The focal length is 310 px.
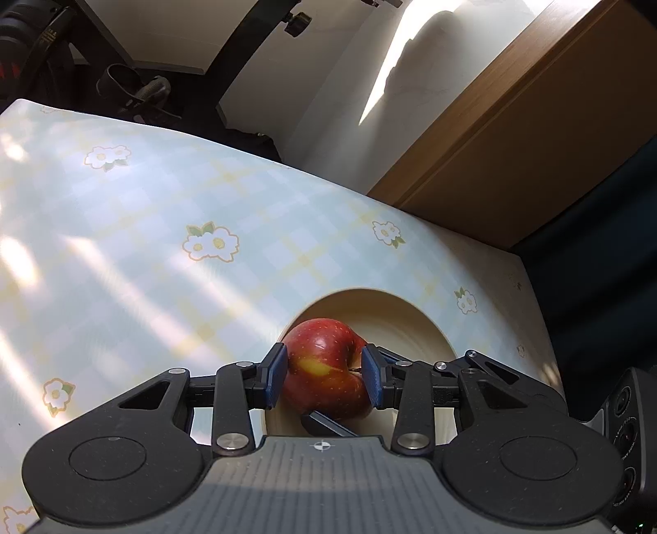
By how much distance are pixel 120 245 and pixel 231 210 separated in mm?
100

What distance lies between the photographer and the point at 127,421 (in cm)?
5.9

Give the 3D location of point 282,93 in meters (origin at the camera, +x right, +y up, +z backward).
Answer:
(-0.122, 0.546, -0.790)

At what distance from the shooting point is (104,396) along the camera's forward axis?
0.14 meters

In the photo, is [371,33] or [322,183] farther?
[371,33]

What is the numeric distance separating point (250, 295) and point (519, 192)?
1.371ft

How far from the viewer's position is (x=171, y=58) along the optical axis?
60.4cm

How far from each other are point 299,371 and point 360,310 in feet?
0.35

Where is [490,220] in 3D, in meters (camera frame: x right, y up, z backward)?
(0.279, 0.094, -0.452)

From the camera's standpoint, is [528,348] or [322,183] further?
[528,348]

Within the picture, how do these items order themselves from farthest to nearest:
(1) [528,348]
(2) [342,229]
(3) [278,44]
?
1. (3) [278,44]
2. (1) [528,348]
3. (2) [342,229]

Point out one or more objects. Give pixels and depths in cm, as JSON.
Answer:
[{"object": "plate", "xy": [411, 321], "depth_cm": 26.2}, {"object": "wooden panel", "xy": [513, 144], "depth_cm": 30.8}, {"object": "red apple", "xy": [325, 370], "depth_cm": 14.4}, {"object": "table", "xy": [164, 247], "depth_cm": 20.4}]

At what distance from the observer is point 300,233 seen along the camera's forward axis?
0.28 metres

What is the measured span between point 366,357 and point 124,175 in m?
0.24

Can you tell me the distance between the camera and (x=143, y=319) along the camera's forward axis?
173 millimetres

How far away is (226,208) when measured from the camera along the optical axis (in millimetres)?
248

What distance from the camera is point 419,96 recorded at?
1.295 feet

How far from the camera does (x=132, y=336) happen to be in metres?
0.17
